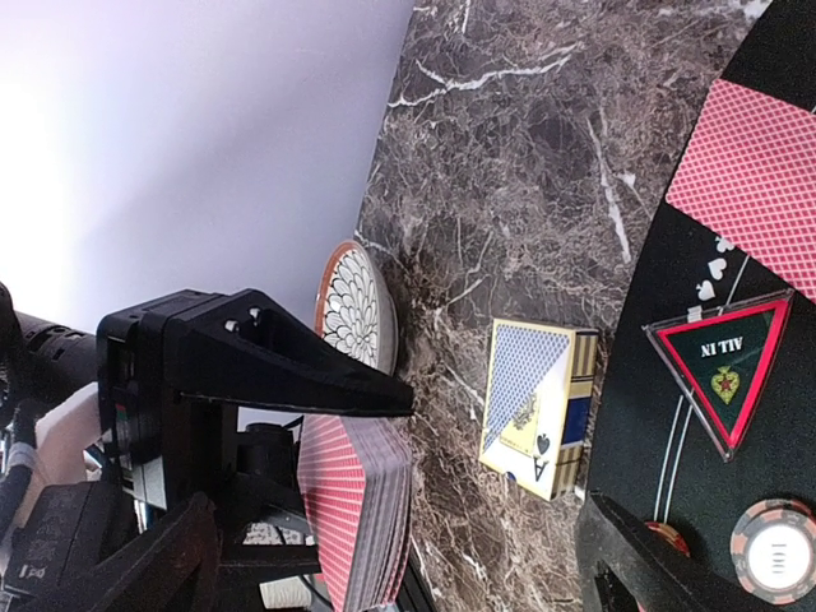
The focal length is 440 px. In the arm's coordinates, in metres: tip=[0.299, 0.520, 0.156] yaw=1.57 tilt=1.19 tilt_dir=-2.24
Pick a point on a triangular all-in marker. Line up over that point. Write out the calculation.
Triangular all-in marker: pixel (718, 351)
Spot straight below the gripper: (681, 450)
Offset right in the image ~ 0.022 m
Offset up in the image ~ 0.041 m
Image right, in the arm's axes = (cos(yaw), sin(yaw)) = (cos(1.57), sin(1.57)) = (0.001, 1.000)
Image up, in the arm's axes = (-sin(yaw), cos(yaw)) = (-1.000, 0.001)
Move = offset right * image right + offset up * image up = 0.022 * (0.001, 1.000) + 0.041 * (-1.000, 0.001) = (-0.041, 0.022) m
New position = tip + move = (0.299, 0.520) + (-0.041, 0.022) = (0.258, 0.542) m
Distance to move = sqrt((-0.041)**2 + 0.022**2) = 0.047 m
Lined up to begin with (within 0.02 m)? 0.047 >= 0.02, so no
